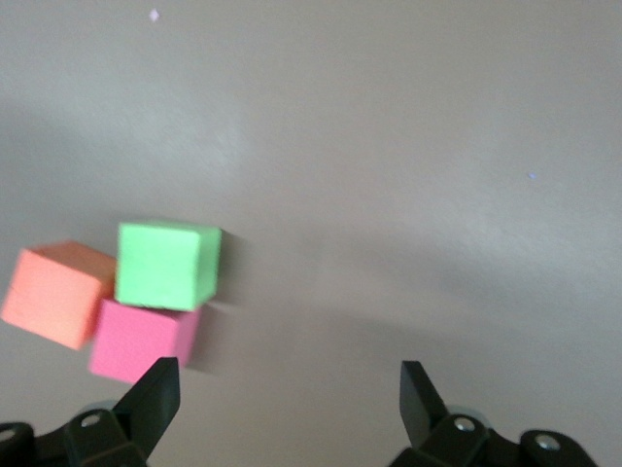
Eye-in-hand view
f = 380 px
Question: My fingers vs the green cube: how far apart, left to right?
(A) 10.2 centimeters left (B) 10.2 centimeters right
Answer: (A) 10.2 centimeters left

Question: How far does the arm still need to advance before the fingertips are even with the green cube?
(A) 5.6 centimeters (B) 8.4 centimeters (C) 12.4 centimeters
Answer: (C) 12.4 centimeters

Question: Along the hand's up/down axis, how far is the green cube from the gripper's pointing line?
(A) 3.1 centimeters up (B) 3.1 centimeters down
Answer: (A) 3.1 centimeters up

